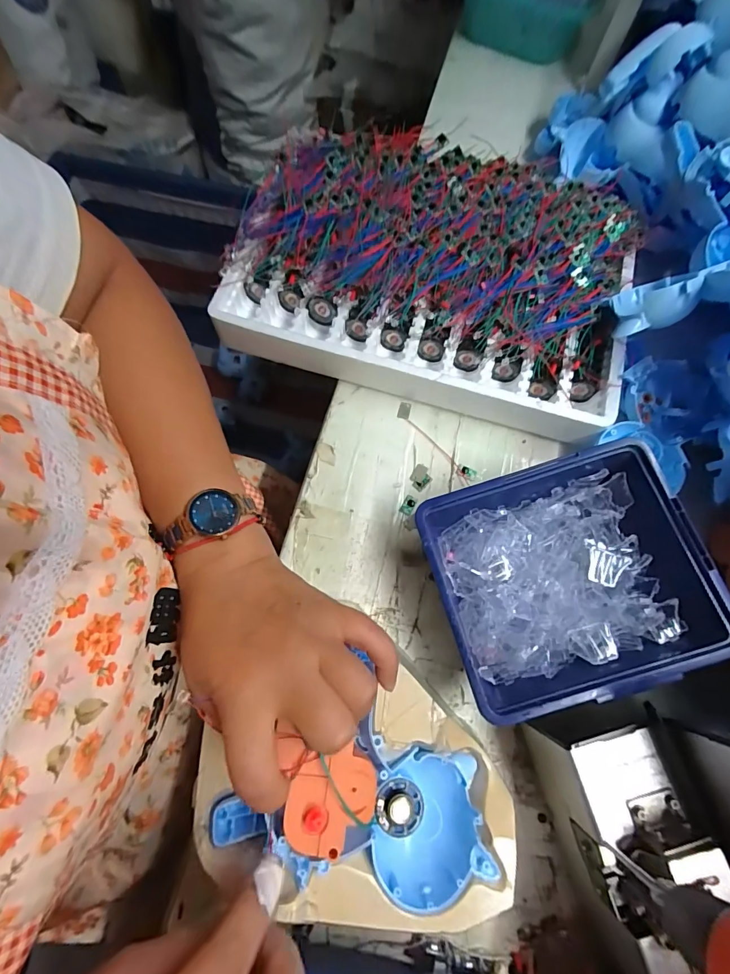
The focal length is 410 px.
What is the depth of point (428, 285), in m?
0.340
